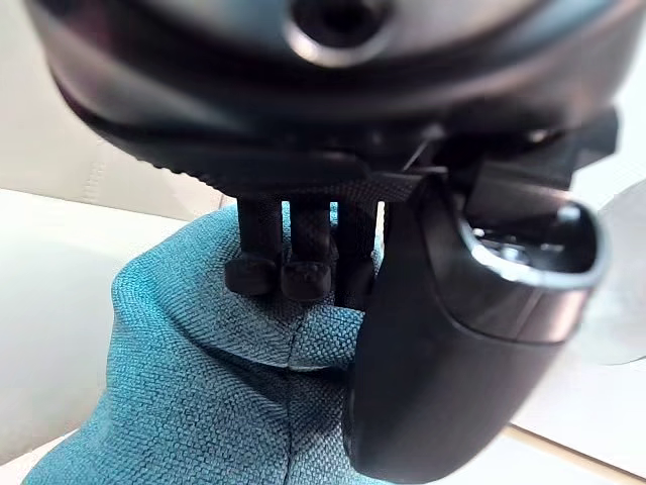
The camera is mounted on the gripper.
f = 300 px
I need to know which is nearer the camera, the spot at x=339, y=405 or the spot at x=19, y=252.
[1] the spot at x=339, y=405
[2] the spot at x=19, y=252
1

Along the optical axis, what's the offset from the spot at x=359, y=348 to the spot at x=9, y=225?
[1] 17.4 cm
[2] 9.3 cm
1

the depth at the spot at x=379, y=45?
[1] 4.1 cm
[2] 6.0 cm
1

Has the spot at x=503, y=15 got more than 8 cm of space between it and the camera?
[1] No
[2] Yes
1

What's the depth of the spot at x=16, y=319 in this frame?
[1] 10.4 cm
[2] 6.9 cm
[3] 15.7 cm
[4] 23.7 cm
4

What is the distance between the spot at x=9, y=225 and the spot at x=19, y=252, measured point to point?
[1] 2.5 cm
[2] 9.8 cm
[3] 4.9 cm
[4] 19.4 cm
1

